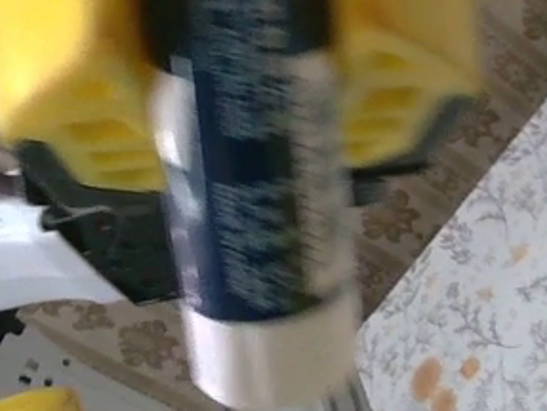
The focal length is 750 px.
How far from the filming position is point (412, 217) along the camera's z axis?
846 millimetres

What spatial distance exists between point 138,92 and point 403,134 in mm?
46

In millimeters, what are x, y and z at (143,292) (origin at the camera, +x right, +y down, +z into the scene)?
(-51, 34, 306)

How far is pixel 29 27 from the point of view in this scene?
0.303 ft

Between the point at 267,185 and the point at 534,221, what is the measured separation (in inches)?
23.51

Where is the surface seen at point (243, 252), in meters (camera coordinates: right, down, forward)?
(-0.004, 0.006, 0.096)

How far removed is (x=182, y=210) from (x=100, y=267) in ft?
0.705

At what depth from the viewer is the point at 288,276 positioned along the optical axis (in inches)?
3.85

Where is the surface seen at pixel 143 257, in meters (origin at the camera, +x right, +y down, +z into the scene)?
(-0.049, 0.019, 0.288)

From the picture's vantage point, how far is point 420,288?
749 mm

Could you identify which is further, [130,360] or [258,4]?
[130,360]

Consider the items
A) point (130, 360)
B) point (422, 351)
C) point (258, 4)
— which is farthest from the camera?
point (130, 360)

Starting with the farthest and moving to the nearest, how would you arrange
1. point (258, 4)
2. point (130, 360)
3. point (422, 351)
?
point (130, 360) > point (422, 351) > point (258, 4)

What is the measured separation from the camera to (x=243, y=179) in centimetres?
9.2

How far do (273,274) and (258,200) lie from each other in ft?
0.035

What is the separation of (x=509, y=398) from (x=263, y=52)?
1.764 feet

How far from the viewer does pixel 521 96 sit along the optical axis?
2.625ft

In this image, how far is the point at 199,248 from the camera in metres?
0.098

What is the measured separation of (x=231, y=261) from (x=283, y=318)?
0.011 m

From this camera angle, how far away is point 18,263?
32.9cm

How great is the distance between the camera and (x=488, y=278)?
660 millimetres

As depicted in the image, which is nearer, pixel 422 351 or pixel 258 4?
pixel 258 4
